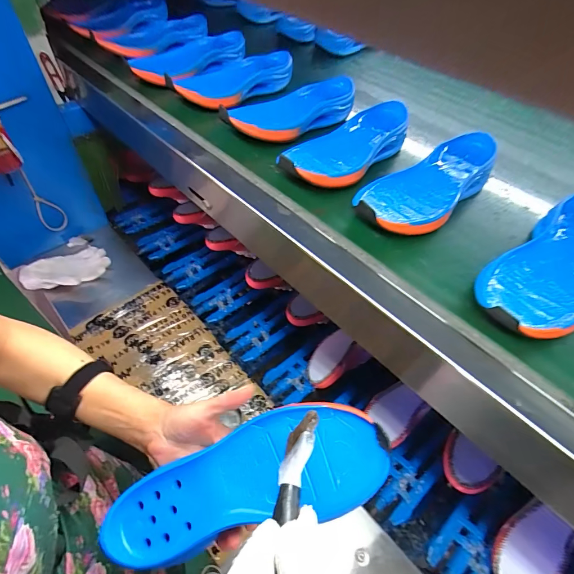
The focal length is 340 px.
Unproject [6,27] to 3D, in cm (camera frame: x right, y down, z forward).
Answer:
(-55.3, -50.3, 68.5)

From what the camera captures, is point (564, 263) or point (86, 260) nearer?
point (564, 263)

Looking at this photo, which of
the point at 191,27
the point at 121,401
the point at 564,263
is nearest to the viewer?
the point at 121,401

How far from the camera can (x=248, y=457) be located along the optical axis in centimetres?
30.1

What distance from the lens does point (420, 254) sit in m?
0.420

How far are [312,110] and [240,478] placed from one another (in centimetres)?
53.5

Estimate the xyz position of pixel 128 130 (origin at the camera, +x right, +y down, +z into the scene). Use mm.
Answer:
(-293, -281, 636)

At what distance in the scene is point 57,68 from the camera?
28.89 inches

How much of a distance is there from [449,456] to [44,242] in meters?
1.023

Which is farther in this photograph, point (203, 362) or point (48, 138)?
point (48, 138)

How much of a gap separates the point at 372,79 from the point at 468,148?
12.11 inches

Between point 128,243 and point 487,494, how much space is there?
39.66 inches

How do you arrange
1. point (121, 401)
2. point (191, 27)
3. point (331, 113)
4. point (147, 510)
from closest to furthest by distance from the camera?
point (147, 510), point (121, 401), point (331, 113), point (191, 27)

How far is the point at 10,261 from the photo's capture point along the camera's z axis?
837 mm

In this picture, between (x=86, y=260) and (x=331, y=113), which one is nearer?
(x=331, y=113)

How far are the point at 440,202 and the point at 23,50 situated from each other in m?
0.848

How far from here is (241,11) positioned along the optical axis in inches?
34.07

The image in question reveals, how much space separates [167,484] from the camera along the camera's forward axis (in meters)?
0.300

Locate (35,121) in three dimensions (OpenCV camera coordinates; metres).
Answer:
(-0.570, -0.368, 0.773)

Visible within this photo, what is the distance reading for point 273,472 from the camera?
294 millimetres

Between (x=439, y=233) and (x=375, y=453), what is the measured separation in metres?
0.289

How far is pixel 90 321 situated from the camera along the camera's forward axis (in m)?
0.747

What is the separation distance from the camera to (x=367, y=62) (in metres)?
0.781
